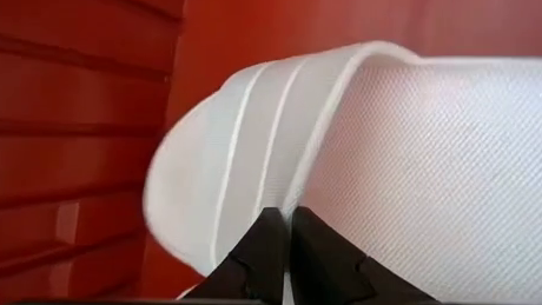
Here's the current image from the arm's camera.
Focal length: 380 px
distance from camera to the spot at pixel x=65, y=199 = 19 cm
farther one between the spot at pixel x=96, y=77 and the spot at pixel x=506, y=2 = the spot at pixel x=96, y=77
the spot at pixel x=438, y=75 distance from lens = 14 cm
depth of the spot at pixel x=515, y=246 = 13 cm
the spot at pixel x=110, y=191 vs the spot at pixel x=45, y=164 depth delta = 4 cm
the spot at pixel x=96, y=77–the spot at pixel x=515, y=246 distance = 19 cm
